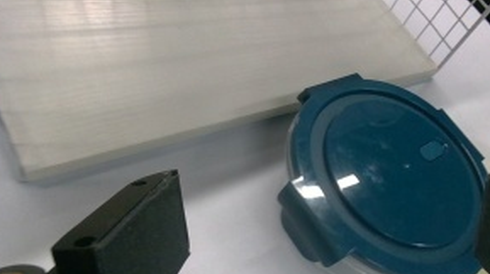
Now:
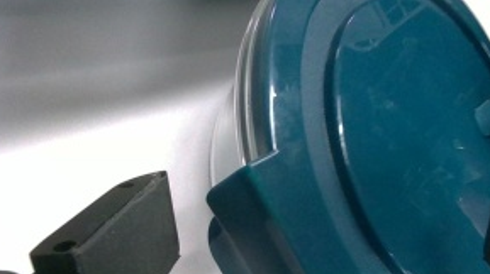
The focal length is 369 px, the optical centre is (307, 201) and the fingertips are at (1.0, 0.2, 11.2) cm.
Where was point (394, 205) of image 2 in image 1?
[361, 196]
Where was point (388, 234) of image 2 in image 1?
[365, 212]
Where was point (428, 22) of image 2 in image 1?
[390, 111]
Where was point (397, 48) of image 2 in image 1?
[367, 127]
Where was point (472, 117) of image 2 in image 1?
[417, 151]
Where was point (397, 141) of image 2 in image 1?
[365, 168]
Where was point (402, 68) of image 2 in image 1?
[370, 136]
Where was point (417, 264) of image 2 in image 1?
[385, 225]
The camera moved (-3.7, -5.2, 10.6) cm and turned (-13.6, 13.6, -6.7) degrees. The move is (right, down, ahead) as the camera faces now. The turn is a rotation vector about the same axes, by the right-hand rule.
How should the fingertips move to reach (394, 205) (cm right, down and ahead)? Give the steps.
In image 1: (361, 196)
Lens distortion: small
Corrected for the turn = (361, 196) rotated by (13.6, -13.6, 6.7) degrees = (279, 108)
Shift in x = 279 - 394 = -115 px
Pixels from centre = 279 - 307 = -28 px
Depth = (focal length · move right - pixels from centre · move ahead) / shift = (369 · (-3.7) - (-28) · 10.6) / (-115) = (-1365.3 - (-296.8)) / (-115) = -1068.5 / (-115) = 9.3 cm
Right of the camera = (x - centre x) · depth / focal length = (394 - 307) · 9.3 / 369 = 2.2 cm
Down from the camera = (y - centre y) · depth / focal length = (205 - 201) · 9.3 / 369 = 0.1 cm
Offset = (right, down, depth) - fingertips = (2.2, 0.1, 9.3) - (1.0, 0.2, 11.2) = (1.2, -0.1, -1.9) cm
Between the fingers? yes
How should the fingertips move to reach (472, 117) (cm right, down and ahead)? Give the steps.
In image 1: (417, 151)
Lens distortion: small
Corrected for the turn = (417, 151) rotated by (13.6, -13.6, 6.7) degrees = (340, 70)
Shift in x = 340 - 472 = -132 px
Pixels from centre = 340 - 307 = 33 px
Depth = (focal length · move right - pixels from centre · move ahead) / shift = (369 · (-3.7) - 33 · 10.6) / (-132) = (-1365.3 - 349.8) / (-132) = -1715.1 / (-132) = 13.0 cm
Right of the camera = (x - centre x) · depth / focal length = (472 - 307) · 13.0 / 369 = 5.8 cm
Down from the camera = (y - centre y) · depth / focal length = (117 - 201) · 13.0 / 369 = -3.0 cm
Offset = (right, down, depth) - fingertips = (5.8, -3.0, 13.0) - (1.0, 0.2, 11.2) = (4.8, -3.2, 1.8) cm
Between the fingers? no
